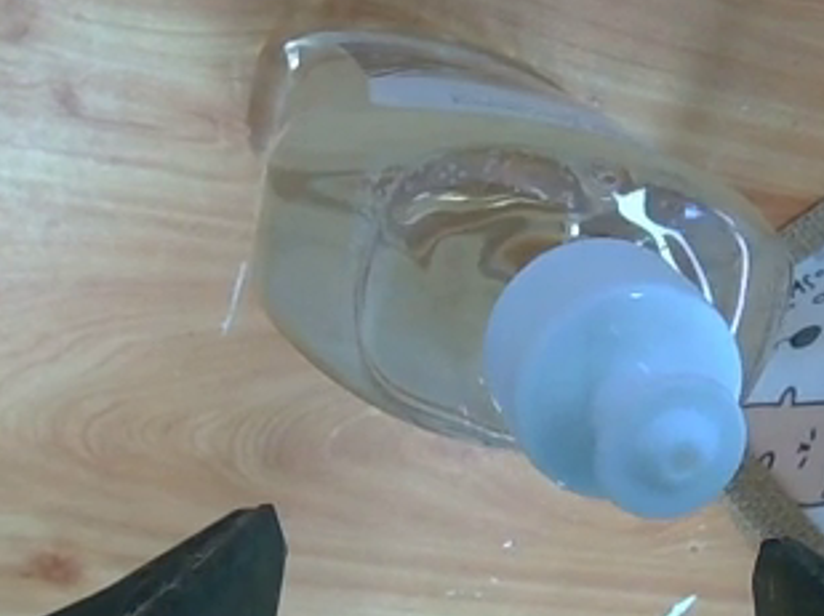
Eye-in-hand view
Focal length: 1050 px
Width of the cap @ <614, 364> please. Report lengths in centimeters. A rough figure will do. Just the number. 4
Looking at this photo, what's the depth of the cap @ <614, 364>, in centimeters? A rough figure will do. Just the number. 12
